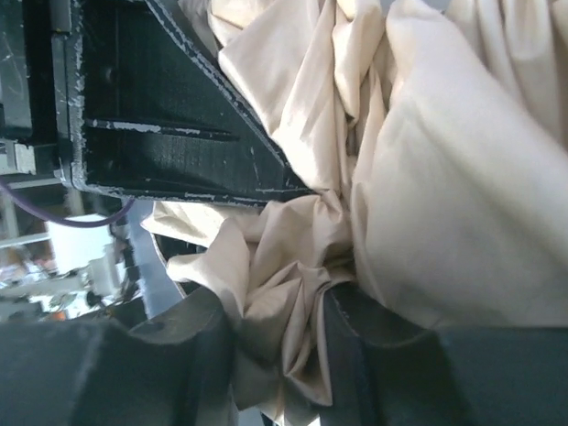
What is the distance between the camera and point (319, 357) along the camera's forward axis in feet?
0.36

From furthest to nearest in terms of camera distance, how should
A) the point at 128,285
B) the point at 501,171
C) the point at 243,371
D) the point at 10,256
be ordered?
1. the point at 10,256
2. the point at 128,285
3. the point at 243,371
4. the point at 501,171

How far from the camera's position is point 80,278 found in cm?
99.2

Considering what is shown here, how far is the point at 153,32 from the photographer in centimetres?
11.9

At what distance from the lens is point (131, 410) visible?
0.04 metres

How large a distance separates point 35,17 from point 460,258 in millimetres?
142

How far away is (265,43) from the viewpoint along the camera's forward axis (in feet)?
0.39

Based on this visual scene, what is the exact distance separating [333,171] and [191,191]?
53mm

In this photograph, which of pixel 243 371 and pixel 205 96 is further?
pixel 205 96

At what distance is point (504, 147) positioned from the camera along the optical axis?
0.08m

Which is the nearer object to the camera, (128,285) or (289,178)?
(289,178)

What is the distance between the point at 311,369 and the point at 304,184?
0.201 feet

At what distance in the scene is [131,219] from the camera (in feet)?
2.39

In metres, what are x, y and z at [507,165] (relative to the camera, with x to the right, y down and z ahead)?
(0.049, -0.011, 0.079)

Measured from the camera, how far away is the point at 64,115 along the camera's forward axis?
0.12 meters

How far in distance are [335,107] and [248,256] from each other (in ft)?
0.18

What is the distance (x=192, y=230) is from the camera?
15.9cm

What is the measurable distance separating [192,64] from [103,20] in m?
0.03

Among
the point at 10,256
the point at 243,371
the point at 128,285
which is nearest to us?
the point at 243,371

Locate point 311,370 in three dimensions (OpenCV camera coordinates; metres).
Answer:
(0.008, 0.050, 0.112)

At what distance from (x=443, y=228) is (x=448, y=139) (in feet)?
0.08

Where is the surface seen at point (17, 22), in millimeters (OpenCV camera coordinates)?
(-79, -57, 106)
